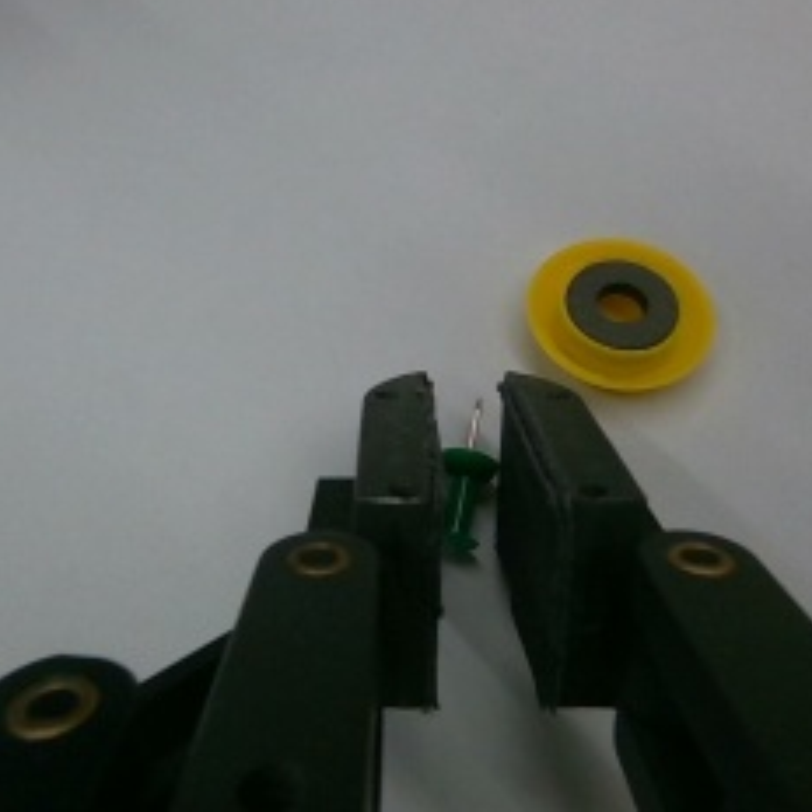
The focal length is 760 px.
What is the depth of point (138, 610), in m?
0.10
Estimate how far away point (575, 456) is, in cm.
7.6
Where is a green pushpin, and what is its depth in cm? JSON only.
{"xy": [470, 470], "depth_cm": 9.4}
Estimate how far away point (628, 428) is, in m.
0.12
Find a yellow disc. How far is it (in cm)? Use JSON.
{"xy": [621, 313], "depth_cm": 12.1}
